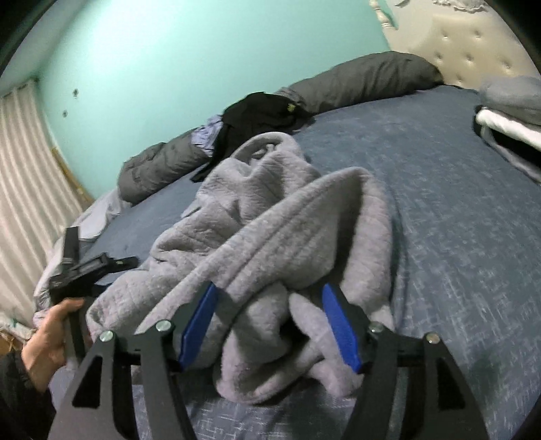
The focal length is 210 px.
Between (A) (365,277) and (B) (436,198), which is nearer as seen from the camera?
(A) (365,277)

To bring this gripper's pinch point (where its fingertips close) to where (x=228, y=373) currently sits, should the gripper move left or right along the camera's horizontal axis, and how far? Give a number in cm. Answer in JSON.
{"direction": "left", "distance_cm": 2.8}

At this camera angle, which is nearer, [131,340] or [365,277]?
[131,340]

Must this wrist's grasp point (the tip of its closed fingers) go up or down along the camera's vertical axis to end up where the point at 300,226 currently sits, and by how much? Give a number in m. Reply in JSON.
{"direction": "up", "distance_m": 0.040}

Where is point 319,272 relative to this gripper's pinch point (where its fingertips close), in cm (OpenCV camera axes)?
(3.6, -0.6, 2.0)

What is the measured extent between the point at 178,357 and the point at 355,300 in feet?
0.395

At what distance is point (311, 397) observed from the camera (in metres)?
0.127

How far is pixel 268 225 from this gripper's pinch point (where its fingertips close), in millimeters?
41

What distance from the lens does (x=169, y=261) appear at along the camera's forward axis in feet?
0.547

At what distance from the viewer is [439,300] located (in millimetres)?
131

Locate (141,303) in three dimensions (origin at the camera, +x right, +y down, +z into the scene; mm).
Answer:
(-105, 59, 139)

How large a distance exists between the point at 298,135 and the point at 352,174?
0.574m

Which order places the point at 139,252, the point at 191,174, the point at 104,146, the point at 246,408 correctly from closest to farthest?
the point at 246,408 → the point at 139,252 → the point at 191,174 → the point at 104,146

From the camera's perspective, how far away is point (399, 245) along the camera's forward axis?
196mm

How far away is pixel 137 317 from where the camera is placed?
0.135 meters

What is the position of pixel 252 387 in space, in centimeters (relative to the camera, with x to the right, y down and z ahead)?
(-1.2, 10.3, 10.9)

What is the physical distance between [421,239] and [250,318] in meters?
0.197

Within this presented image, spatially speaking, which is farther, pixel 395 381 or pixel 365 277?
pixel 365 277

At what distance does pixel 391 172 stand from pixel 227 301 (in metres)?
0.315

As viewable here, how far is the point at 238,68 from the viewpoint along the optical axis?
892 millimetres

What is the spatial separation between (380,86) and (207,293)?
0.910m

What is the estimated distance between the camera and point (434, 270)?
6.01 inches

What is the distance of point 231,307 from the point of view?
0.122m

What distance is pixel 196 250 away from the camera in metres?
0.175

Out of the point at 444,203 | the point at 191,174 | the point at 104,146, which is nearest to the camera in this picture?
the point at 444,203

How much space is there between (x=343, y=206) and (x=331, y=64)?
3.818ft

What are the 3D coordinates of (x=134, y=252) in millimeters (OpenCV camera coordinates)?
(-412, 62, 533)
